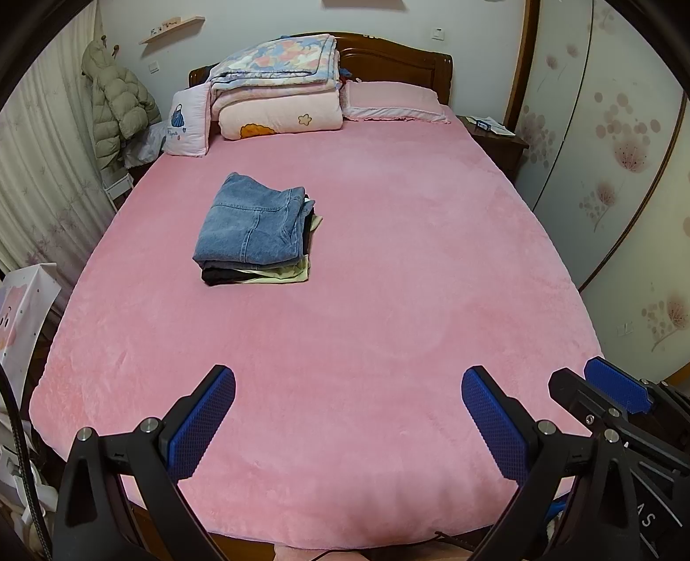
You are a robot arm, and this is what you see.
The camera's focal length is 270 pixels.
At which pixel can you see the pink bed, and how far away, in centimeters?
x=391, y=279, 64.1 cm
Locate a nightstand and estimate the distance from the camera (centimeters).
x=502, y=148, 148.2 cm
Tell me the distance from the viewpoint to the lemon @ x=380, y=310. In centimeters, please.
not visible
